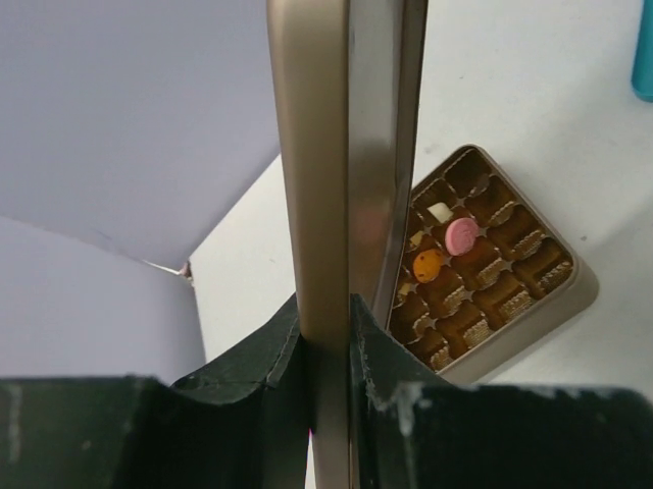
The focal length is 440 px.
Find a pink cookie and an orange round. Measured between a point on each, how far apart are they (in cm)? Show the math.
Pink cookie: pixel (461, 233), depth ≈ 42.7 cm
Orange round: pixel (429, 260), depth ≈ 44.8 cm
Gap in the image plane ≈ 3.8 cm
Depth gap = 44.8 − 42.7 = 2.1 cm
Distance = √(gap in the image plane² + depth gap²) = √(3.8² + 2.1²) = 4.3 cm
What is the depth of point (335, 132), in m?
0.068
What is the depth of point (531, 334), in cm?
37.2
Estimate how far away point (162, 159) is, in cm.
72.4
